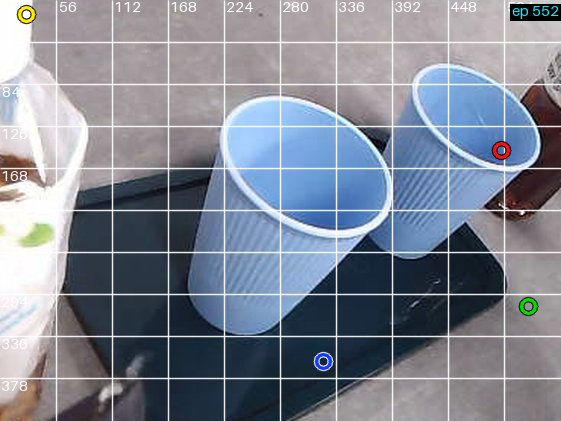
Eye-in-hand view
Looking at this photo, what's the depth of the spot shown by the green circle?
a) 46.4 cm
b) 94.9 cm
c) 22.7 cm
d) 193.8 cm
a)

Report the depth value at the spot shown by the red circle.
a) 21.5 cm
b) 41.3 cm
b)

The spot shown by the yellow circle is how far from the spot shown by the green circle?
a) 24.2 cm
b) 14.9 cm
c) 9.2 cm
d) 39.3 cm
d)

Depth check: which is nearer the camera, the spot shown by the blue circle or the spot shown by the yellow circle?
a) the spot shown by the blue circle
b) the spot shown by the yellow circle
b)

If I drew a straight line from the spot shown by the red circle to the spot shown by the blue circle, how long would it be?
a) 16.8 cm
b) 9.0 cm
a)

